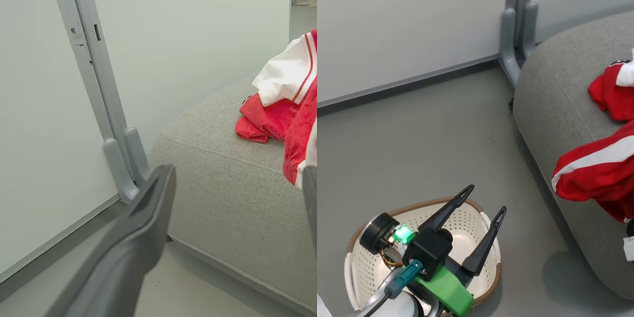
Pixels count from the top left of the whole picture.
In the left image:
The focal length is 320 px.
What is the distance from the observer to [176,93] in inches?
38.15

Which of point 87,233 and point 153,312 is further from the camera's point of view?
point 87,233

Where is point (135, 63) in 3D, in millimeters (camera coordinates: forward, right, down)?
(849, -55, -244)

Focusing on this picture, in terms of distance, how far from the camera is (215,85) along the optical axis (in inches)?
42.55

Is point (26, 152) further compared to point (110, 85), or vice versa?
point (110, 85)

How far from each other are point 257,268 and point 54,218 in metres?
0.501

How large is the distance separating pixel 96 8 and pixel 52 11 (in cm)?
10.3

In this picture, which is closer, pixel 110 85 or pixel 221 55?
pixel 110 85

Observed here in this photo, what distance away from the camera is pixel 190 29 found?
93.7 centimetres

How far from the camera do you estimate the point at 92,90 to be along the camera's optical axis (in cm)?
79.5

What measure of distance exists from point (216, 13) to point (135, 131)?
0.471 meters

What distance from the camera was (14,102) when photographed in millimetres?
684

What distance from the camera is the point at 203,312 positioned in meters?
0.625

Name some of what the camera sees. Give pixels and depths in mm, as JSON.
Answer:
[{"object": "seat", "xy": [231, 194], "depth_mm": 480}]

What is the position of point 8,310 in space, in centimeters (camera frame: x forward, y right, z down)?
(75.4, -31.8, 33.0)

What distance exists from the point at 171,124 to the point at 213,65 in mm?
522

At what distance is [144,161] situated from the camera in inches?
36.20

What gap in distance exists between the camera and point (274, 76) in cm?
49.5
